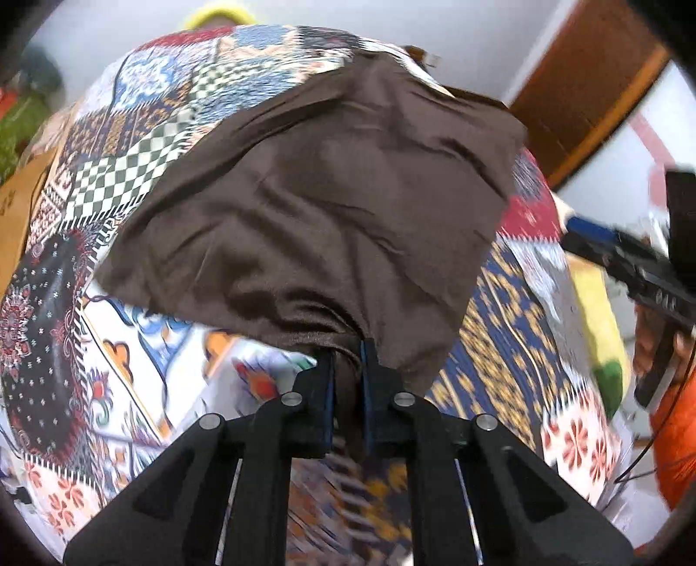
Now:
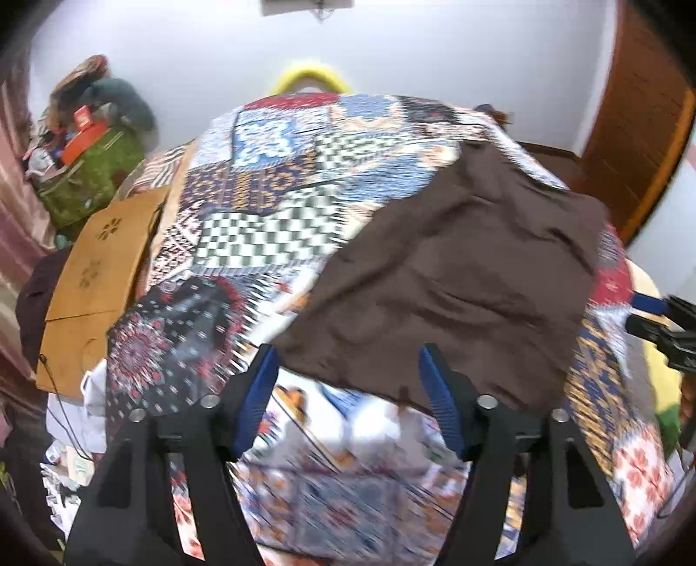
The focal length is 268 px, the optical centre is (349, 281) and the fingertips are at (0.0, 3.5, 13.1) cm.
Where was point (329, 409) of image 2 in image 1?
[149, 365]
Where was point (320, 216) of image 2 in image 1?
[168, 145]
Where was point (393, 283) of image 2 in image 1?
[220, 187]
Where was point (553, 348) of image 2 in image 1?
[446, 286]
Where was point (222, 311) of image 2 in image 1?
[71, 265]
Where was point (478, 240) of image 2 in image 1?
[344, 147]
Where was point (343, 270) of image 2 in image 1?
[165, 183]
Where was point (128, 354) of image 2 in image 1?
[7, 331]
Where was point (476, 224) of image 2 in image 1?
[344, 130]
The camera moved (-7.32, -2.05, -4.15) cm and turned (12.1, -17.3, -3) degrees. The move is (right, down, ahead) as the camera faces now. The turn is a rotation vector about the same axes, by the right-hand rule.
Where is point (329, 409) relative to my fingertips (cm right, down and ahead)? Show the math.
Match in image 1: (149, 365)
Lens distortion: too large to triangulate
Estimated depth ≈ 18.8 cm
Right of the camera ≈ -1.5 cm
Down from the camera ≈ 9.9 cm
Offset = (right, down, depth) − fingertips = (-1.5, 9.9, 18.8) − (0.0, 3.5, 13.1) = (-1.5, 6.4, 5.7) cm
Between the fingers? no
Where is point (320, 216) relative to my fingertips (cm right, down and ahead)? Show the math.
Match in image 1: (168, 145)
Lens distortion: too large to triangulate
Estimated depth ≈ 31.9 cm
Right of the camera ≈ -3.6 cm
Down from the camera ≈ -7.9 cm
Offset = (right, down, depth) − fingertips = (-3.6, -7.9, 31.9) − (0.0, 3.5, 13.1) = (-3.6, -11.4, 18.8) cm
Between the fingers? no
